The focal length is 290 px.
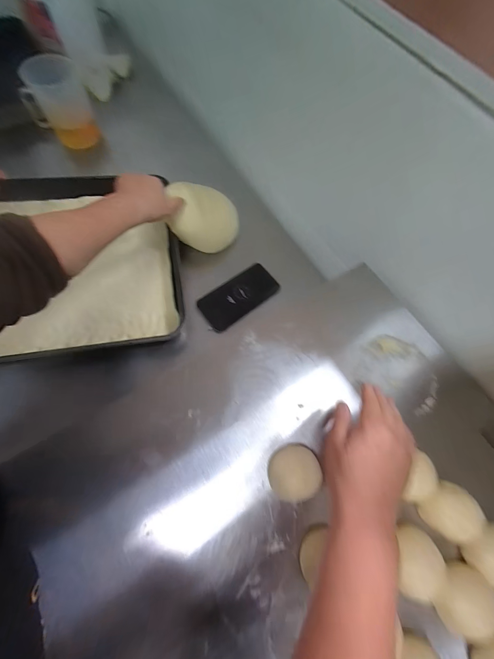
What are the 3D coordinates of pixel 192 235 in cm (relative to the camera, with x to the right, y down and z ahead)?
(-11.1, -19.3, 58.7)

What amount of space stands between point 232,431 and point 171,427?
82 millimetres

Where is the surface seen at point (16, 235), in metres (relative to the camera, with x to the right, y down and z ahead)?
(-0.232, -0.095, 0.289)

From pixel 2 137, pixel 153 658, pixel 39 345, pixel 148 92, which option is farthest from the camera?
pixel 148 92

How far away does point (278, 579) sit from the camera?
1.056 feet

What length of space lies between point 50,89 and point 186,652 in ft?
3.158

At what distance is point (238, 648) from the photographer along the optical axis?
299 millimetres

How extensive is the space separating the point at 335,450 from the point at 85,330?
18.44 inches

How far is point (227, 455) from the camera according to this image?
37.5 cm

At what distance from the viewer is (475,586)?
31.9 cm

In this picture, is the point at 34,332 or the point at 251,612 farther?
the point at 34,332

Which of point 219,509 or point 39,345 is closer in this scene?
point 219,509

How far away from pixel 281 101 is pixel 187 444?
39.73 inches

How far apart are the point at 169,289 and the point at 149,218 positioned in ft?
0.469

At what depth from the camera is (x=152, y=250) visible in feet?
1.985

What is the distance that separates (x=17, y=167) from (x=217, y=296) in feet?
1.995

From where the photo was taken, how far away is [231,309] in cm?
57.2

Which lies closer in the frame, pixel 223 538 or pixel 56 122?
pixel 223 538

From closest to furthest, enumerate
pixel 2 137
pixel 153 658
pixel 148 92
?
pixel 153 658, pixel 2 137, pixel 148 92

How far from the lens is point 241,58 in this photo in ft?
2.377

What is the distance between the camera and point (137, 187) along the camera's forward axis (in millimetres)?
456

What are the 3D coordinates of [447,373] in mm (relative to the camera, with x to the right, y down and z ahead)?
(332, 73, 476)

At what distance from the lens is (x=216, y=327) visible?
1.845 feet
